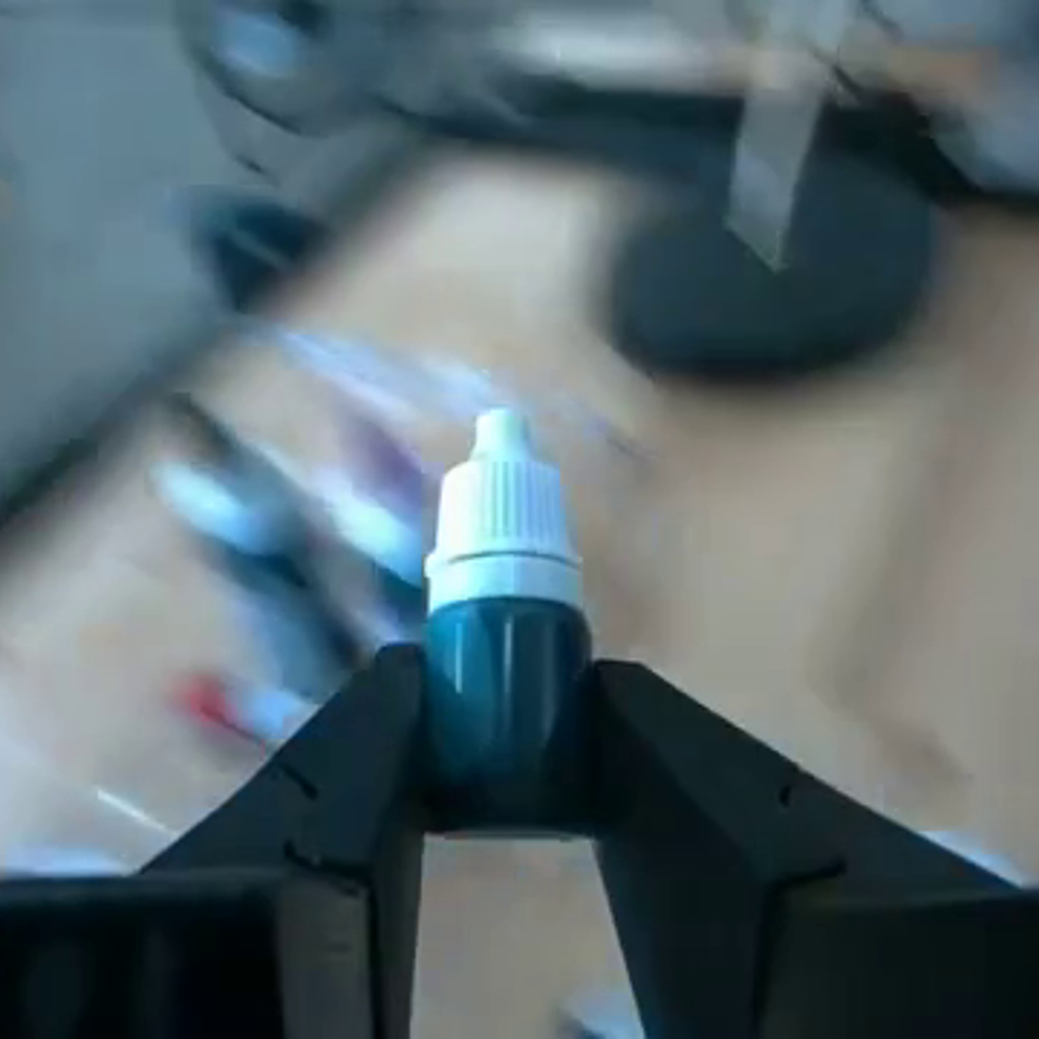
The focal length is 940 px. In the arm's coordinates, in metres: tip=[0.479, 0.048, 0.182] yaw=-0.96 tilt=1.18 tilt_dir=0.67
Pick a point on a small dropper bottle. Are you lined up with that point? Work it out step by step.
Small dropper bottle: pixel (503, 578)
Where the gripper would land if lowered vertically: (515, 691)
Error right in the image ≈ 0.000 m
Error up in the image ≈ 0.000 m
Image right, in the arm's axes = (cos(yaw), sin(yaw)) = (cos(-0.96), sin(-0.96)) = (0.574, -0.819)
Image up, in the arm's axes = (-sin(yaw), cos(yaw)) = (0.819, 0.574)
Move = error right · image right + error up · image up = 0.000 · (0.574, -0.819) + 0.000 · (0.819, 0.574) = (0.000, 0.000) m
Goal = tip + move = (0.479, 0.048) + (0.000, 0.000) = (0.479, 0.048) m
Length of the move = √(0.000² + 0.000²) = 0.000 m
Lined up (within 0.02 m)? 0.000 < 0.02, so yes
